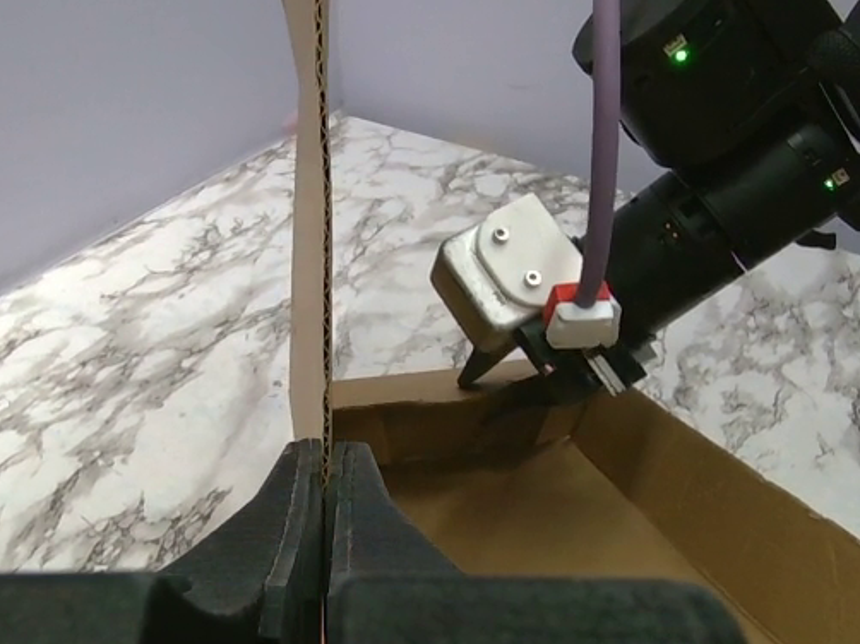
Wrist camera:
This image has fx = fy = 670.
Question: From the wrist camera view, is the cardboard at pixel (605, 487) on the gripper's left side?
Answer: no

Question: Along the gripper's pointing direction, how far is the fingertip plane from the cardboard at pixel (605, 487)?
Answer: 13.4 cm or so.

